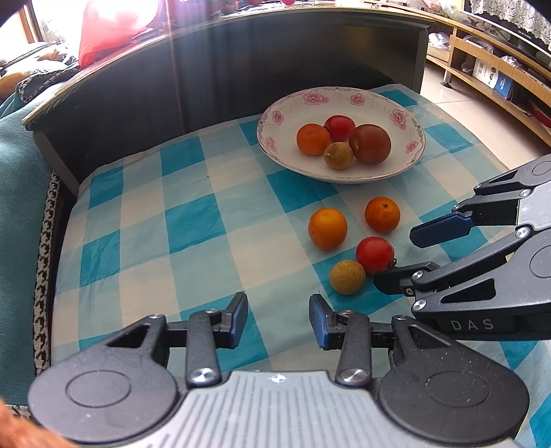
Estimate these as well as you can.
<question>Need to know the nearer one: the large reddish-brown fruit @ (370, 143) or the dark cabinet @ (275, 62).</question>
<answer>large reddish-brown fruit</answer>
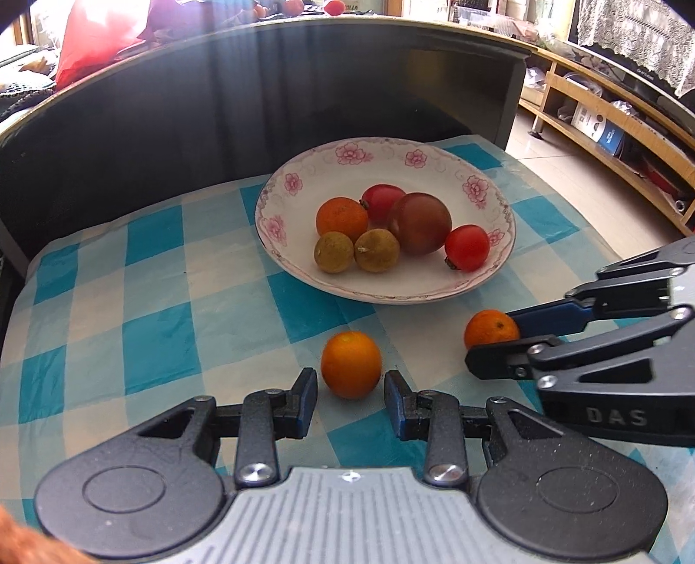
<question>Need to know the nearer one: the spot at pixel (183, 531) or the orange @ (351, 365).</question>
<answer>spot at pixel (183, 531)</answer>
